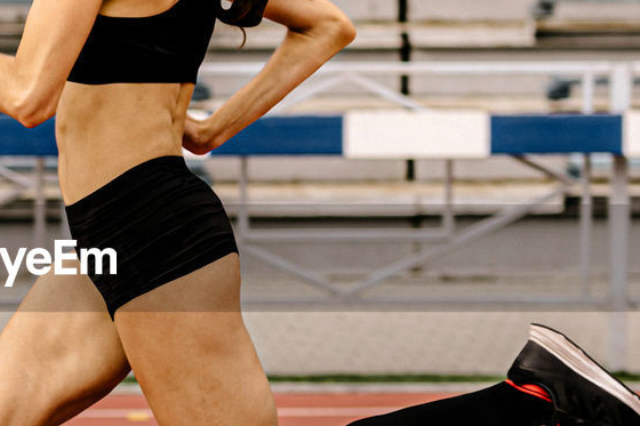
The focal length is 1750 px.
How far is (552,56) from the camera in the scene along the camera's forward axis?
15455mm

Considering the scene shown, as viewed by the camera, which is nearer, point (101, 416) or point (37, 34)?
point (37, 34)

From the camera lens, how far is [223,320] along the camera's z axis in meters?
2.74

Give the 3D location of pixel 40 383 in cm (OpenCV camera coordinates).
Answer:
(-45, 27, 277)

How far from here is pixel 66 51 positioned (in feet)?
8.47

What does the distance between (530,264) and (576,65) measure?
512 centimetres

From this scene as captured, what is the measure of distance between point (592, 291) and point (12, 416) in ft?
34.4

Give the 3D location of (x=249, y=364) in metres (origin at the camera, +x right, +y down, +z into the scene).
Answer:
(-0.11, 0.24, 2.78)

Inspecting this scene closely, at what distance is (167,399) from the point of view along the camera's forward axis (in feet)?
9.03

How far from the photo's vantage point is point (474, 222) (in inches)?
575

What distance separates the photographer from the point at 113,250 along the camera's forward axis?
2.75m

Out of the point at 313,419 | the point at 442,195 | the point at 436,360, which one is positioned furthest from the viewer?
the point at 442,195

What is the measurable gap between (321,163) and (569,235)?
2.21 m

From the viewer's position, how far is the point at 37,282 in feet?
9.56

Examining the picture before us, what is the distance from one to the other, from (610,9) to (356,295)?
787 cm

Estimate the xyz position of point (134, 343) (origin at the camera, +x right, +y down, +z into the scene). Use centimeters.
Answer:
(-29, 21, 274)

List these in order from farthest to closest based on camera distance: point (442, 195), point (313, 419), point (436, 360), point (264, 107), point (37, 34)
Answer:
point (442, 195) > point (436, 360) > point (313, 419) > point (264, 107) > point (37, 34)

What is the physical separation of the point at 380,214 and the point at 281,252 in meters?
0.96

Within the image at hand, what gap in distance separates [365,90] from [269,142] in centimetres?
786

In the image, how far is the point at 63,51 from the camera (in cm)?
257

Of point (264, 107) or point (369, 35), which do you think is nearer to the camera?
point (264, 107)

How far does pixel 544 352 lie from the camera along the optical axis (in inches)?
120

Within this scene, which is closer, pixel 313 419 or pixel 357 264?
pixel 313 419
